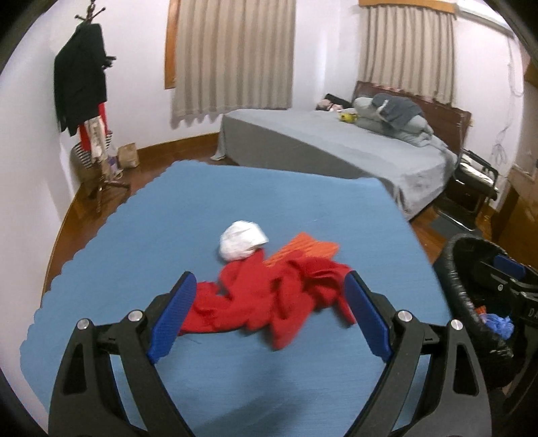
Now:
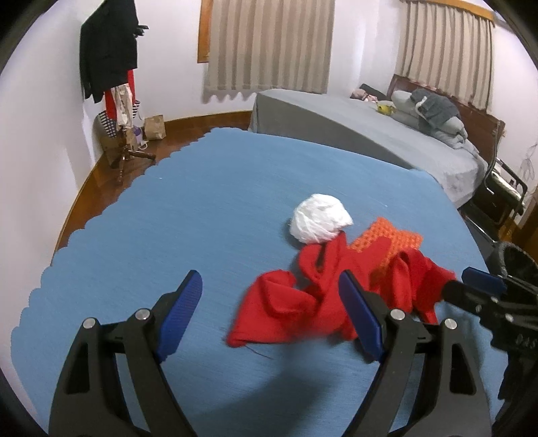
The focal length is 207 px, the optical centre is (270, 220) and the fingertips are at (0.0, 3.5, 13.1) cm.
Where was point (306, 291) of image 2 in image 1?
[225, 296]
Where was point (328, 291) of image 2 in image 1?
[238, 295]
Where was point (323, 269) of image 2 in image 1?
[236, 279]
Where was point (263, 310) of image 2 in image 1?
[192, 310]
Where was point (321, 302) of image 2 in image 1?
[232, 303]
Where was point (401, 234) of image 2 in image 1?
[318, 245]
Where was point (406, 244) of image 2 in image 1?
[319, 254]
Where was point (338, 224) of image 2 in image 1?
[251, 244]
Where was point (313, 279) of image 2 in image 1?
[228, 287]
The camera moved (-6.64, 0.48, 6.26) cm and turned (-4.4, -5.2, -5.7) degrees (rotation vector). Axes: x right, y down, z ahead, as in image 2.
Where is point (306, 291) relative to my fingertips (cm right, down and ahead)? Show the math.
Same point in image 1: (225, 296)
Lens distortion: too large to triangulate
Depth by eye: about 16.4 cm
Right of the camera: about 3.0 cm
Down from the camera: about 6.0 cm
From the fingertips = (right, down, depth) - fingertips = (3.0, 6.0, 16.4) - (0.0, 3.5, 13.1) = (3.0, 2.5, 3.3) cm
If I closed now, would that point be between the fingertips? no
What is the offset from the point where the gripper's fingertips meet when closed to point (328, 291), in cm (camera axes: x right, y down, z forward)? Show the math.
Same point in image 1: (238, 295)
Lens distortion: too large to triangulate
Depth by eye: about 14.6 cm
Right of the camera: about 4.4 cm
Down from the camera: about 5.4 cm
From the fingertips = (right, down, depth) - fingertips = (4.4, 5.4, 14.6) - (0.0, 3.5, 13.1) = (4.4, 1.9, 1.5) cm
If I closed now, would that point be between the fingertips? no
